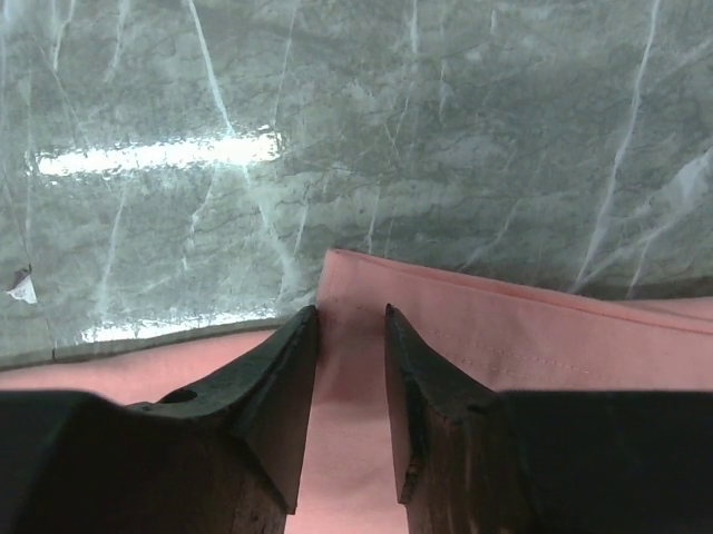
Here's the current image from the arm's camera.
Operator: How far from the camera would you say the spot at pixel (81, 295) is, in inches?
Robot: 6.0 in or so.
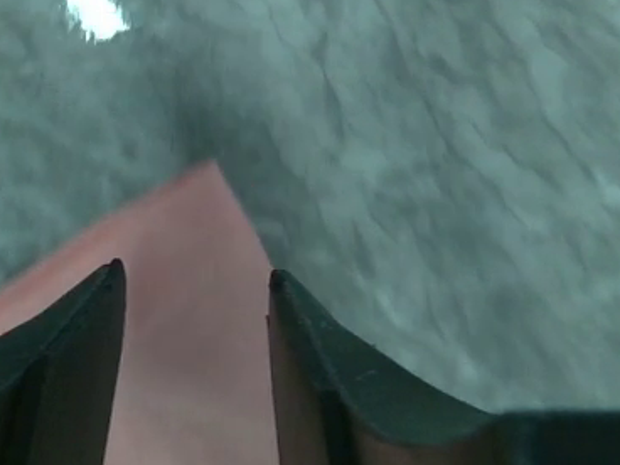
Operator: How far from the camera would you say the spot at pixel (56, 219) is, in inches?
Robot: 6.3 in or so.
